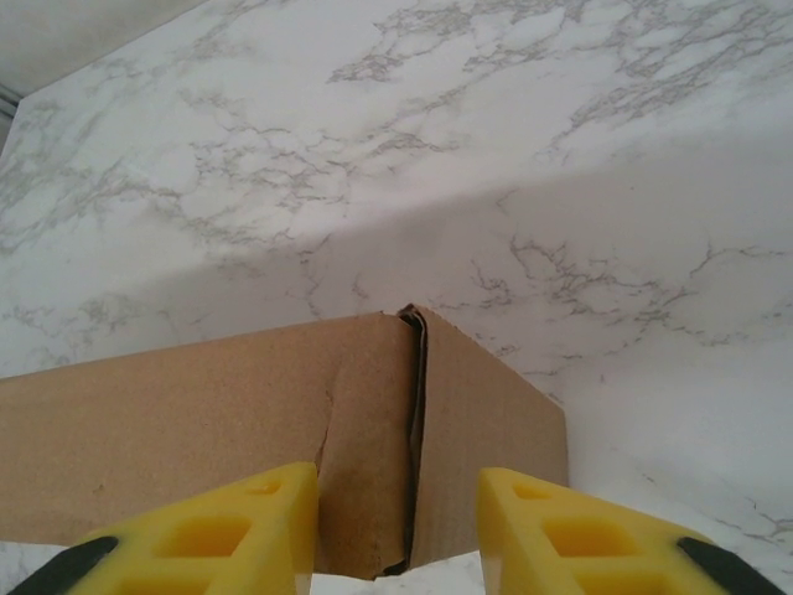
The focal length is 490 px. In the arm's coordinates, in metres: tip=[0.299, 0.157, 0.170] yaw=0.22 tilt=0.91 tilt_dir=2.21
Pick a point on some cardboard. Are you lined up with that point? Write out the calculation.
Cardboard: at (392, 402)
Where the gripper would land if it went straight down: (399, 489)
Offset right in the picture ≈ 0.002 m
Offset up in the picture ≈ 0.016 m
Picture right, in the arm's axes = (cos(yaw), sin(yaw)) = (cos(0.22), sin(0.22)) = (0.976, 0.218)
Picture up, in the arm's axes = (-sin(yaw), cos(yaw)) = (-0.218, 0.976)
Move = offset right × picture right + offset up × picture up = 0.002 × (0.976, 0.218) + 0.016 × (-0.218, 0.976) = (-0.002, 0.016) m
New position = tip + move = (0.299, 0.157) + (-0.002, 0.016) = (0.297, 0.173) m
Distance to move = √((-0.002)² + 0.016²) = 0.016 m
Lined up (within 0.02 m)? 0.016 < 0.02, so yes
